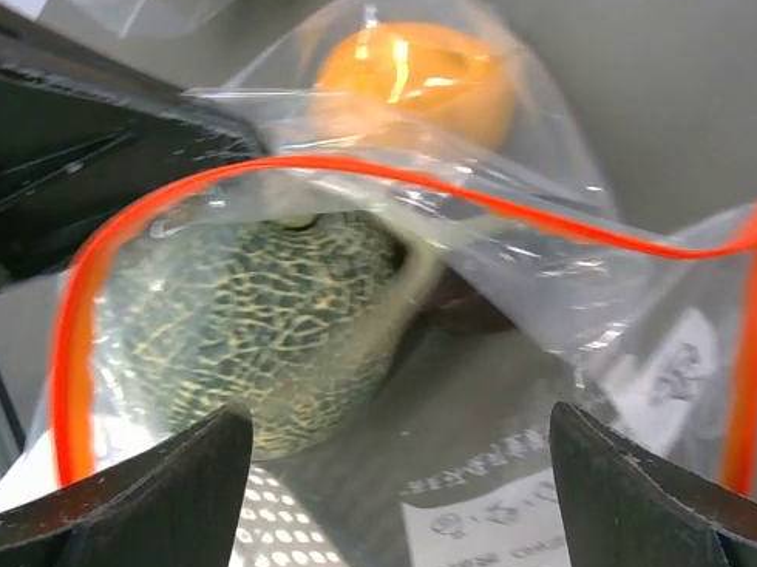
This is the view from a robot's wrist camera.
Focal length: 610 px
Operator: After a vertical flip (top swapped with bottom), which half of the image would the melon at [254, 337] be in, left or right?
Robot: Left
Operator: If the small orange at [416, 74] got shoved toward the melon at [254, 337], would it move to the right from the camera's view?
Robot: No
